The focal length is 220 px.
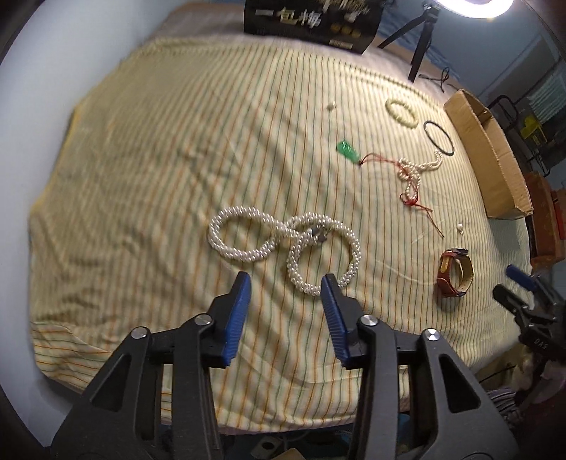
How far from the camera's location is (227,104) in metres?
0.204

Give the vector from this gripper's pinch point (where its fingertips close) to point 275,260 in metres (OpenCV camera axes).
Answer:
(-0.006, -0.005, 0.042)

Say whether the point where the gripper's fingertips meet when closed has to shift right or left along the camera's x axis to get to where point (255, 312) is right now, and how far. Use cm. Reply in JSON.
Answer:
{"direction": "left", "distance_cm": 2.1}

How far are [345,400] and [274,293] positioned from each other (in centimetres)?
12.4

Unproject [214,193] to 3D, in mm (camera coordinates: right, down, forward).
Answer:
(-58, -26, 177)

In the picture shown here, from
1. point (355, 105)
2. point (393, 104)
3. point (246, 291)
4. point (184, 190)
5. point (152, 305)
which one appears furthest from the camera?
point (393, 104)

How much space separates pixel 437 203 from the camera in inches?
8.92

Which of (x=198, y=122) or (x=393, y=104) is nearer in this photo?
(x=198, y=122)

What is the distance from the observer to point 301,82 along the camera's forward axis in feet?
0.785

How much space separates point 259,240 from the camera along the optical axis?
0.572 feet

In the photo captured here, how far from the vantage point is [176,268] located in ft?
0.507

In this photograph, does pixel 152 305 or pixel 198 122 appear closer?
pixel 152 305

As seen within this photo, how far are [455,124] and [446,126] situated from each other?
0.036 meters

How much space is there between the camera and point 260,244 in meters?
0.174

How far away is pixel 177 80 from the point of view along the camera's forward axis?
0.669ft

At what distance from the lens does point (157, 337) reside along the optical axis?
67 millimetres

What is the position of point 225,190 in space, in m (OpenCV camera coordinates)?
(-0.050, -0.028, 0.180)

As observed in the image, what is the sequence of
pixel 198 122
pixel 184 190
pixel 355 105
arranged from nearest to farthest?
pixel 184 190, pixel 198 122, pixel 355 105

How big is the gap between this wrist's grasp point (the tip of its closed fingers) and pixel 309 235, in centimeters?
5.8

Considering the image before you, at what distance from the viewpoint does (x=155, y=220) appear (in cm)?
16.0

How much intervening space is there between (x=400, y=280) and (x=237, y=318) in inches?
6.71

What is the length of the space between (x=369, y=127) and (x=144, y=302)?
300 millimetres

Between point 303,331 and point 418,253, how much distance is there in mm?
144

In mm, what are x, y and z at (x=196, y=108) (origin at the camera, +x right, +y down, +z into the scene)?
(-93, -124, 197)

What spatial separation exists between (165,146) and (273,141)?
4.18 inches

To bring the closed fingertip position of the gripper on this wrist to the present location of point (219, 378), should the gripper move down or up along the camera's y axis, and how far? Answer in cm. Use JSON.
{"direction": "down", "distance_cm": 8.8}
